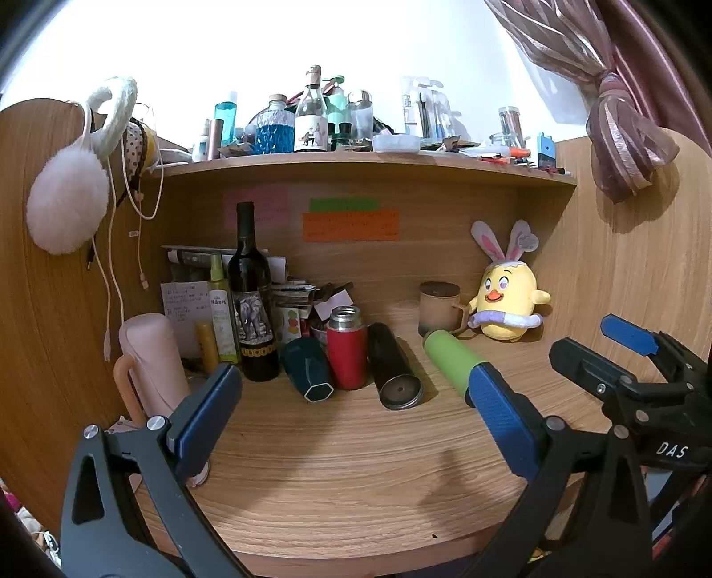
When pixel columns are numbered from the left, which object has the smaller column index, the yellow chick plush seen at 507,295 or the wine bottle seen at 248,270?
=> the wine bottle
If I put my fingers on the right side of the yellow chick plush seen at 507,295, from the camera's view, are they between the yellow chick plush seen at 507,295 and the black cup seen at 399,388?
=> no
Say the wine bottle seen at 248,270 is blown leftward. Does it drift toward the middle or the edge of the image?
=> the edge
